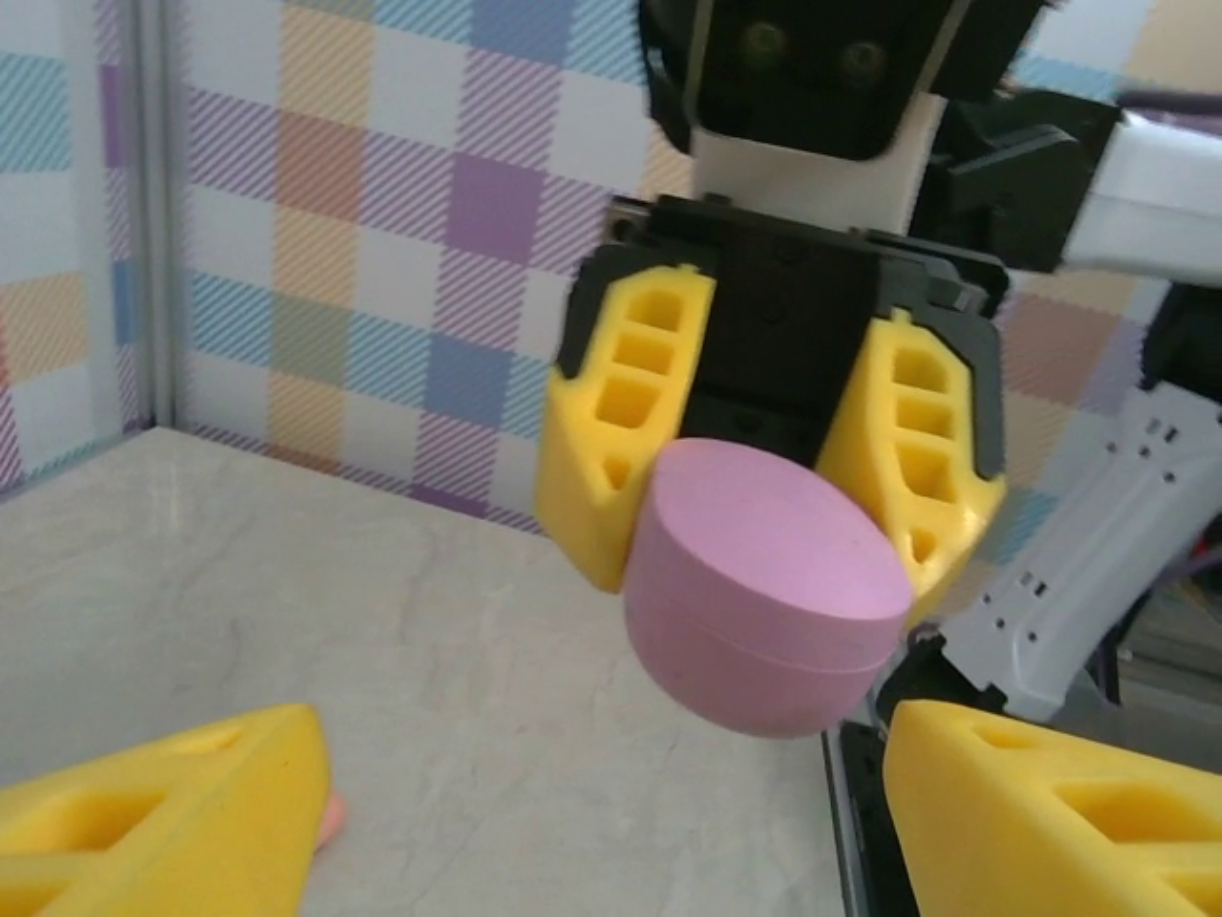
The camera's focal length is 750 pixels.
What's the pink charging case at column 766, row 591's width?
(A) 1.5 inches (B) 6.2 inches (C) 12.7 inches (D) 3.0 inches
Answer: (A) 1.5 inches
